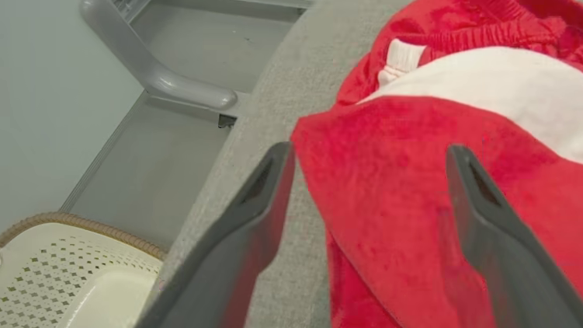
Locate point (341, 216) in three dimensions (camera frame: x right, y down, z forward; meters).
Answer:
(0.019, 0.019, 0.141)

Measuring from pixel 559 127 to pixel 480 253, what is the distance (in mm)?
98

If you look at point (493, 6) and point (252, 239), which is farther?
point (493, 6)

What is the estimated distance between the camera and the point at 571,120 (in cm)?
13.8

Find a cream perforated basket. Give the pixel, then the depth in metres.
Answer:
(40, 319), 0.563 metres

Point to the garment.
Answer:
[560,241]

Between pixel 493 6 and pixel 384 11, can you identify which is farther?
pixel 384 11

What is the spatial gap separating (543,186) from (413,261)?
2.43 inches

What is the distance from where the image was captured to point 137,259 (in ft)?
1.632

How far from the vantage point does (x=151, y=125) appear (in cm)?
66.7

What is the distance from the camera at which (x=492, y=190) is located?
81 millimetres

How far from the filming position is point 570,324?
2.12 inches

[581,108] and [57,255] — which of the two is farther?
[57,255]

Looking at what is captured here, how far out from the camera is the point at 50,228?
487 mm

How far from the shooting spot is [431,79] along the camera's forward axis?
0.141 m

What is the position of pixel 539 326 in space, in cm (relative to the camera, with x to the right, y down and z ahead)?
(4.0, 2.7, 5.7)

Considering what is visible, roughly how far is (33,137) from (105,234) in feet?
0.559

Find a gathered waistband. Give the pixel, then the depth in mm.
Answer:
(521,15), 174 mm

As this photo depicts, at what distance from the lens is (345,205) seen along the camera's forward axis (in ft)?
0.464

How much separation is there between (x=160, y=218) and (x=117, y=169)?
111 mm
